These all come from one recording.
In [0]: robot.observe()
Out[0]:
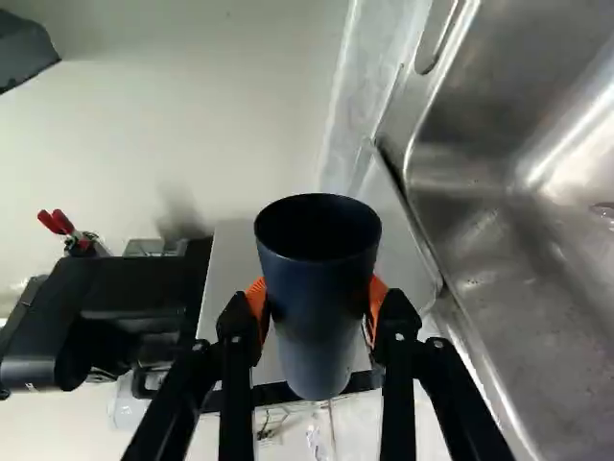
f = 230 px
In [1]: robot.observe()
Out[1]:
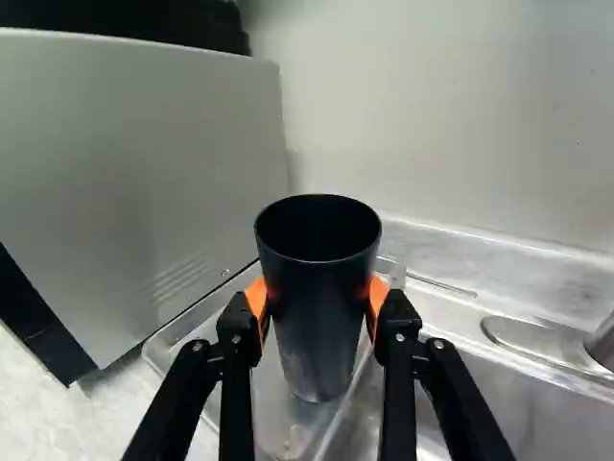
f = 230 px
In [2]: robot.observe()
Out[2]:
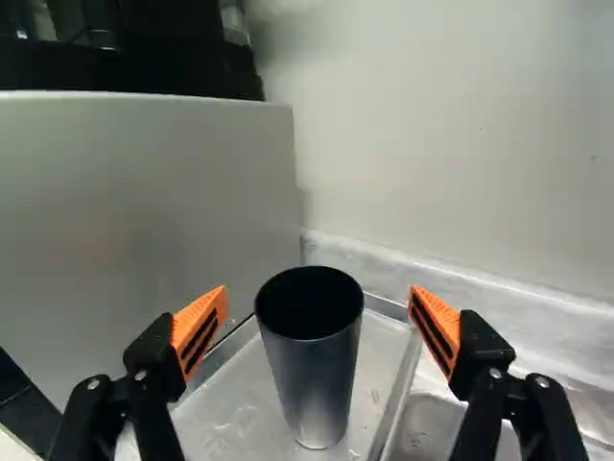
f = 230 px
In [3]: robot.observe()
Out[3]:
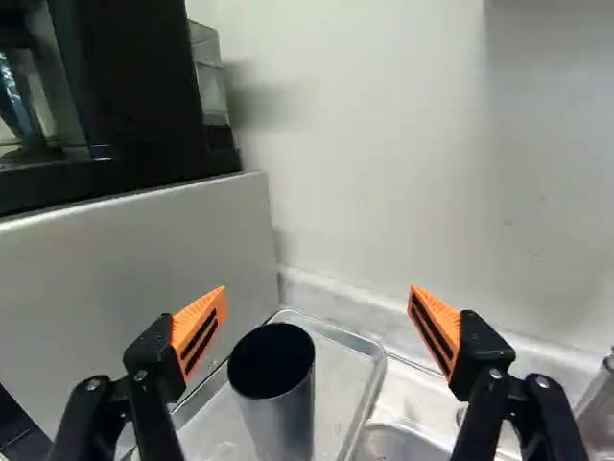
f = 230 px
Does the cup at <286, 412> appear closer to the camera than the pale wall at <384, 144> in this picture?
Yes
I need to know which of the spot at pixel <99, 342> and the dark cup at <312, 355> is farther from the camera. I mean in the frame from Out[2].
The spot at pixel <99, 342>
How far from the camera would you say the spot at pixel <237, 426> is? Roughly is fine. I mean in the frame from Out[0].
~9 centimeters
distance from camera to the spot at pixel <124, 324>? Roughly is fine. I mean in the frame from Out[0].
~44 centimeters
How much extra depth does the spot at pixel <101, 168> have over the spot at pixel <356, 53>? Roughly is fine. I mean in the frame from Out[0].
~12 centimeters
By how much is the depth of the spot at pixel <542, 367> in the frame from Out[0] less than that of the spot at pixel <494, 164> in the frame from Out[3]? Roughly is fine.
8 centimeters
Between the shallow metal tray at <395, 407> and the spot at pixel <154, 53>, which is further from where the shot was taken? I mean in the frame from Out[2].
The shallow metal tray at <395, 407>
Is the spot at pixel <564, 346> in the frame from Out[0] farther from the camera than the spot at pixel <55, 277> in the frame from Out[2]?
Yes
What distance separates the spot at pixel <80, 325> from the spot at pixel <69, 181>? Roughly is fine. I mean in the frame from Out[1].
~13 centimeters
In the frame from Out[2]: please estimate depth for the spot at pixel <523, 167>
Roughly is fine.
~28 centimeters
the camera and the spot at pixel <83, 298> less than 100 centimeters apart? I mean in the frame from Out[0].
Yes
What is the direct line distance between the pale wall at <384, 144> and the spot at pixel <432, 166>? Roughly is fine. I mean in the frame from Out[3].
~8 centimeters
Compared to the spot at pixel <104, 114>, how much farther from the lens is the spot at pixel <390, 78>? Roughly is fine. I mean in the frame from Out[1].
~15 centimeters
